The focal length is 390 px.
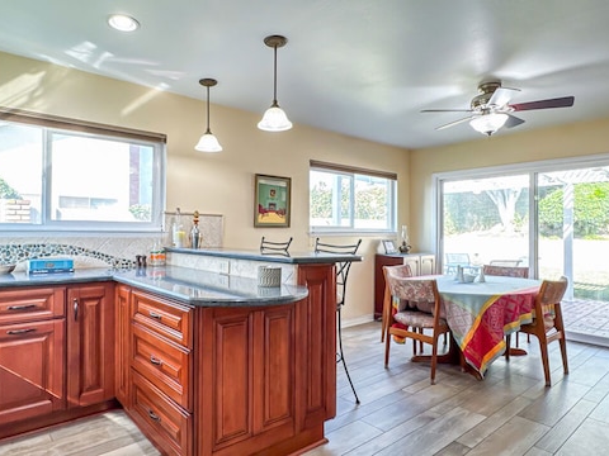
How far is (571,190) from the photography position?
466 cm

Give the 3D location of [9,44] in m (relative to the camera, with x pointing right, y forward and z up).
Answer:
(-1.95, 2.44, 1.21)

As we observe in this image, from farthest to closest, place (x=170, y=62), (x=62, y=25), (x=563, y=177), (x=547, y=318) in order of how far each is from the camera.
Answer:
(x=563, y=177), (x=547, y=318), (x=170, y=62), (x=62, y=25)

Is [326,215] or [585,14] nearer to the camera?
[585,14]

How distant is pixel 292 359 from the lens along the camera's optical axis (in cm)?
210

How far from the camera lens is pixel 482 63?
2.92m

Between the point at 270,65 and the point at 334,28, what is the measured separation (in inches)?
25.3

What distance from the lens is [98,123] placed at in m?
2.96

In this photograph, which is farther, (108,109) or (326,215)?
(326,215)

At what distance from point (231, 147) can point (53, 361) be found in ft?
7.78

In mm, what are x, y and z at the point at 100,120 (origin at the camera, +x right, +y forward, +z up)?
(-1607, 2975, 845)

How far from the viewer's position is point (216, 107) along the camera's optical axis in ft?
12.1

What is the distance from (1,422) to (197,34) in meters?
2.54

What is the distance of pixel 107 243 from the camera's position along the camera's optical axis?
2.98 meters

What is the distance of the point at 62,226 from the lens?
285 centimetres

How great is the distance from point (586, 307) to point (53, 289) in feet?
16.9

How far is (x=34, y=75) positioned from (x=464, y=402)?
382cm

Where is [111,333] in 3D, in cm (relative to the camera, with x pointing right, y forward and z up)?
(-127, 247, -69)

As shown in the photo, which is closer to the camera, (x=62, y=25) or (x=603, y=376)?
(x=62, y=25)

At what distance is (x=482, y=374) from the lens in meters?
3.27

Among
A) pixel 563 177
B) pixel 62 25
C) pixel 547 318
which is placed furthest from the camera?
pixel 563 177

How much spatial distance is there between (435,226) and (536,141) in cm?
157

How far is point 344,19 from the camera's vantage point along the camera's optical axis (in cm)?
227
